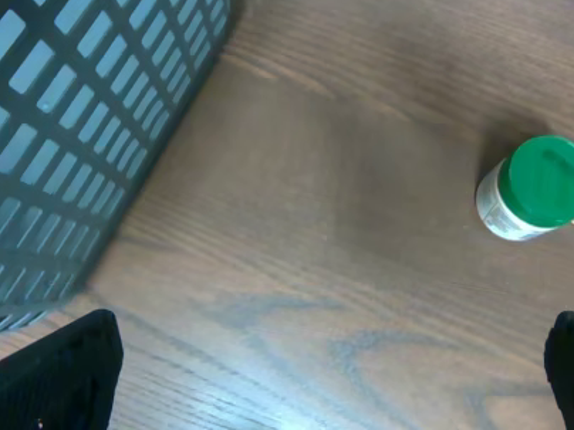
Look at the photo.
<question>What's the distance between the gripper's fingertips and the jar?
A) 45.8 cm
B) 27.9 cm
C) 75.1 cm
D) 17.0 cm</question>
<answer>B</answer>
